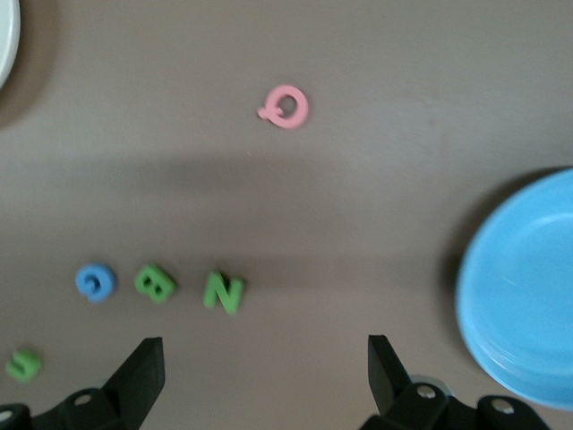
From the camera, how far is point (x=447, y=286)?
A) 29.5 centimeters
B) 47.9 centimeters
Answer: A) 29.5 centimeters
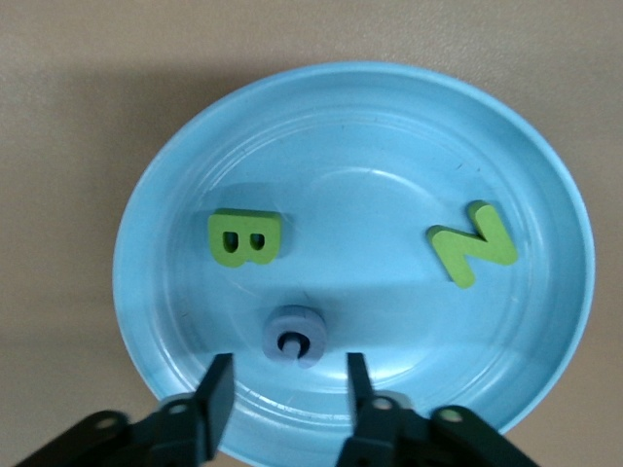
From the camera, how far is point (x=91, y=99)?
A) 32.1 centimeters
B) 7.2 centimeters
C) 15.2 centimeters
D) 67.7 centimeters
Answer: C) 15.2 centimeters
